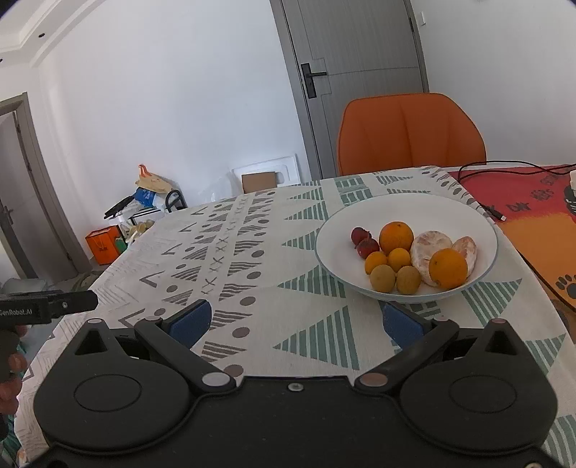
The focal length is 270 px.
Operator: Along the viewing direction, how far away is the white bowl at pixel (468, 216)? Reply in plain English.
Robot: 0.282 m or so.
Operator: Distance from camera: which is greater, the point at (131, 275) or the grey door at pixel (356, 72)? Reply in plain English.
Robot: The grey door at pixel (356, 72) is farther.
Operator: which one closer to camera, the point at (206, 101) or the orange chair at pixel (410, 133)? Reply in plain English.
Robot: The orange chair at pixel (410, 133) is in front.
Operator: Guess how far the point at (307, 30) is from the lens. Reply in plain English.
Robot: Maybe 1.315 m.
